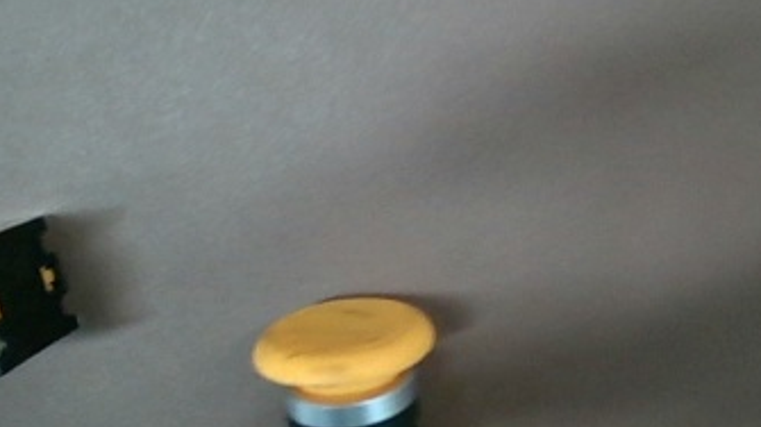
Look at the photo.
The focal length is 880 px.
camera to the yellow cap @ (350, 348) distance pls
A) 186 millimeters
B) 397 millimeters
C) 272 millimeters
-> A) 186 millimeters
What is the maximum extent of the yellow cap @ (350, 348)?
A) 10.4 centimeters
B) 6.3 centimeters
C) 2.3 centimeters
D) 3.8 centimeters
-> D) 3.8 centimeters
